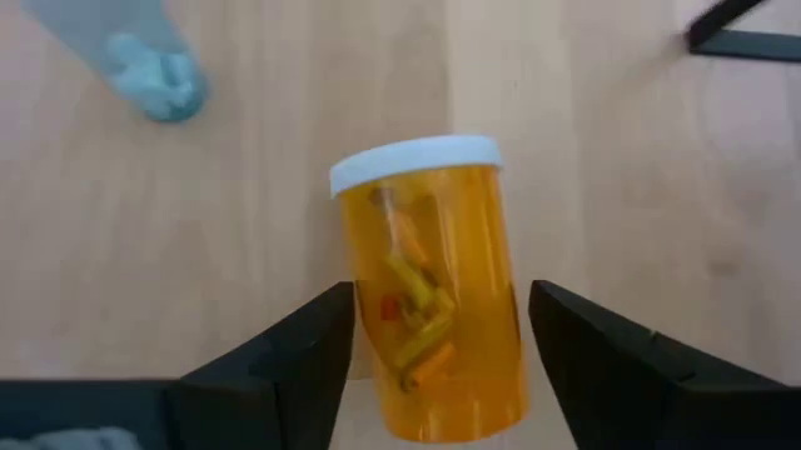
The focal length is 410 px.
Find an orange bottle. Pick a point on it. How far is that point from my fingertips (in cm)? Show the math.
Where the fingertips would meet: pixel (441, 296), depth ~ 10.9 cm
Orange bottle: pixel (432, 294), depth ~ 9.0 cm
Ahead = object depth - fingertip depth = 9.0 - 10.9 = -1.9 cm
Right of the fingertips ~ -0.4 cm
Down from the fingertips ~ -0.4 cm
Distance = sqrt(ahead**2 + right**2 + down**2) = sqrt((-1.9)**2 + (-0.4)**2 + (-0.4)**2) = 2.0 cm
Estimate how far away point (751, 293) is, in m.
0.15
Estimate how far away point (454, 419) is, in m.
0.09
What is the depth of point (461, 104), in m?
0.14
